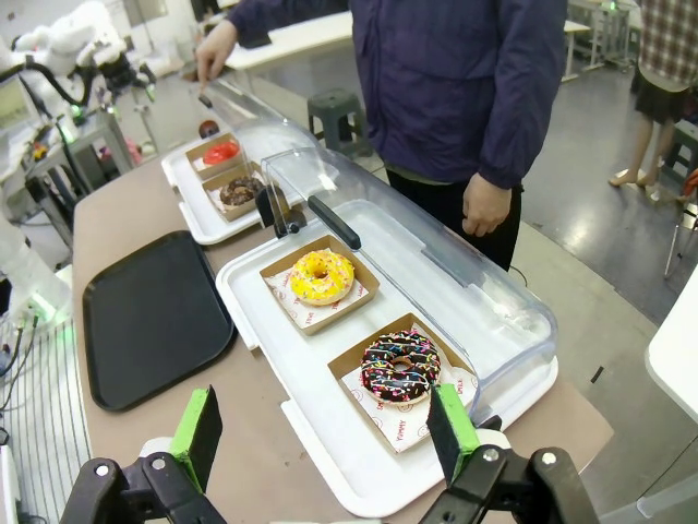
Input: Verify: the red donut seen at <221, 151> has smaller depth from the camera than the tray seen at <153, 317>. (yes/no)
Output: No.
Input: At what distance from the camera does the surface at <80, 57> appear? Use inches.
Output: 26.5 inches.
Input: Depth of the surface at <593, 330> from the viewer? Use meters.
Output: 1.315 meters.
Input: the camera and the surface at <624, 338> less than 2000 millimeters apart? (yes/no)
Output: Yes.
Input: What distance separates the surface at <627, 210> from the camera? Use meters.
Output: 1.770 meters.
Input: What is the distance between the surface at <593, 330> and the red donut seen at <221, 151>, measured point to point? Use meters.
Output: 1.423 meters.
